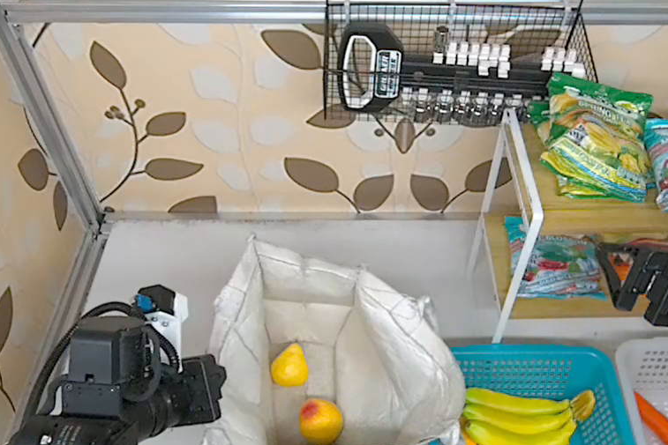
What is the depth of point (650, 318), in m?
0.59
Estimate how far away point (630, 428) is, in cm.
84.6
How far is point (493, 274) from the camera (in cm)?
93.2
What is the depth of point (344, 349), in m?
1.01
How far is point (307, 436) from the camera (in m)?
0.91
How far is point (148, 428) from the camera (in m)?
0.60
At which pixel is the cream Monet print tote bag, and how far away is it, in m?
(387, 358), 0.847 m
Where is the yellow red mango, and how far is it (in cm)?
(321, 421), 90.6 cm
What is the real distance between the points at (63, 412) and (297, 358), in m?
0.46
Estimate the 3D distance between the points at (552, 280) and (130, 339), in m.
0.57
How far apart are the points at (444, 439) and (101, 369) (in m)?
0.36
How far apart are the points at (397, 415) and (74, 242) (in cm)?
74.9
